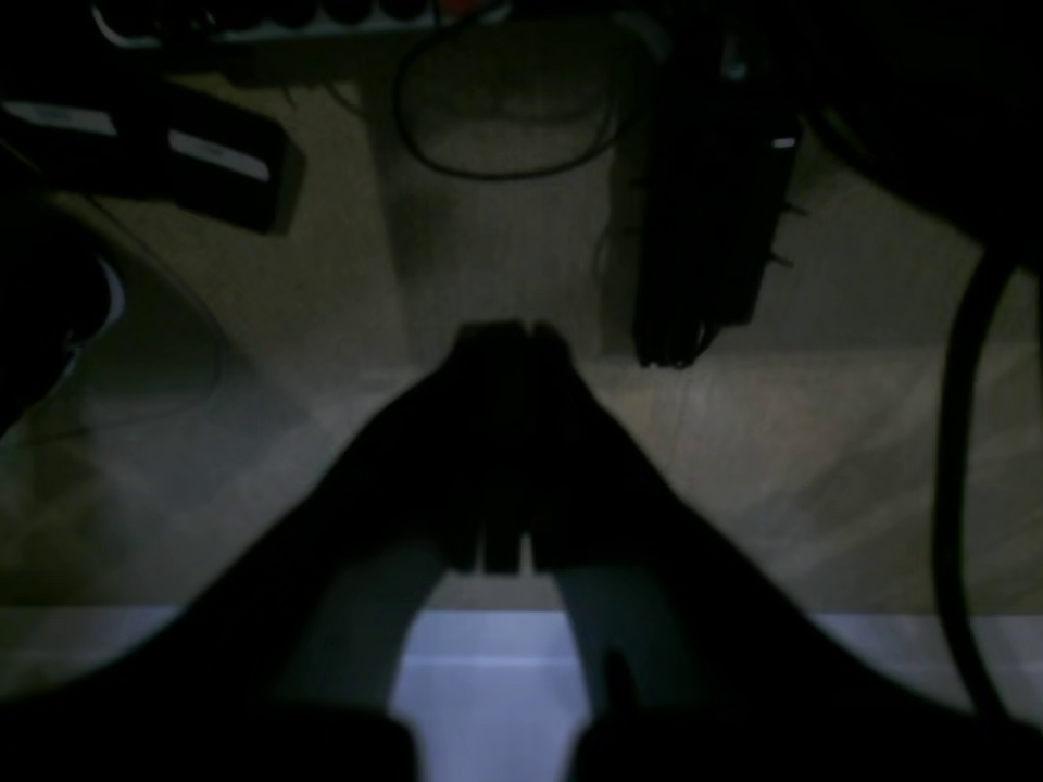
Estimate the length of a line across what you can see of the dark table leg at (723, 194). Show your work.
Actual size ≈ 12.4 cm
Opposite edges: (647, 187), (784, 201)
Size in the image = √((784 - 647)² + (201 - 187)²) = 138 px
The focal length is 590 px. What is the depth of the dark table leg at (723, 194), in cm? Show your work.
Distance = focal length · actual size / size in the image = 590 · 12.4 / 138 = 53.0 cm
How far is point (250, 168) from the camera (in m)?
0.55
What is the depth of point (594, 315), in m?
0.69
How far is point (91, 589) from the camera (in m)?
1.21
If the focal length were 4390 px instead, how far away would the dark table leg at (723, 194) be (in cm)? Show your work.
Distance = focal length · actual size / size in the image = 4390 · 12.4 / 138 = 394.5 cm
